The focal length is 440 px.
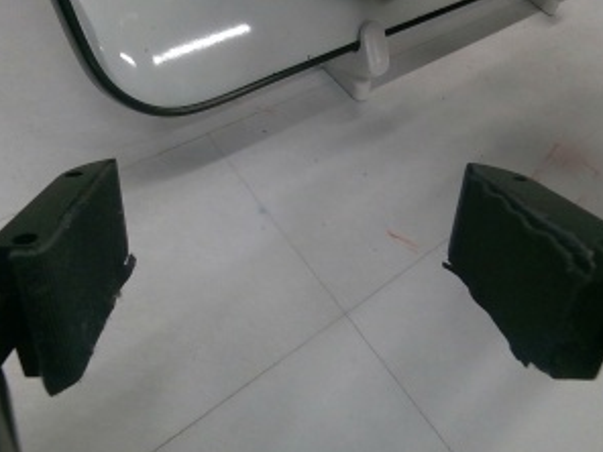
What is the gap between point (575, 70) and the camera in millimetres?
273

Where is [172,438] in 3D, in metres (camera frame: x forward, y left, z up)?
(0.126, 0.038, -0.063)

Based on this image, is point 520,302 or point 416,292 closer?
point 520,302

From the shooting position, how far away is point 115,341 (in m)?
0.14

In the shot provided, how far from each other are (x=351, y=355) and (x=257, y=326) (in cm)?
3.4

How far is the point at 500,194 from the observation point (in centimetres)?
9.4

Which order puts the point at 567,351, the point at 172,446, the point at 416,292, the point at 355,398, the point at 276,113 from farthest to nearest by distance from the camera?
the point at 276,113, the point at 416,292, the point at 355,398, the point at 172,446, the point at 567,351

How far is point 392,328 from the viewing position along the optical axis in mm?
162

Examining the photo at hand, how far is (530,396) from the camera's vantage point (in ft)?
0.53

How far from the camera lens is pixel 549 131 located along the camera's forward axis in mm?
239

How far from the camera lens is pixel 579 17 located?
0.30 meters

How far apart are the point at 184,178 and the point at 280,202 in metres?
0.04

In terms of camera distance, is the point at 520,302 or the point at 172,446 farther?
the point at 172,446

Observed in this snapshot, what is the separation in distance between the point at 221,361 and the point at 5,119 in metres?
0.13

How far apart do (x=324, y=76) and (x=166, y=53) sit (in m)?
0.10

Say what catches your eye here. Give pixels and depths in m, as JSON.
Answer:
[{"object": "whiteboard", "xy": [188, 35], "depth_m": 0.146}]

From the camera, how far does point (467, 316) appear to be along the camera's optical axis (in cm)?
17.2

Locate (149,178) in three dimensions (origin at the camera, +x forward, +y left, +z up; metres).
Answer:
(0.167, 0.059, 0.018)
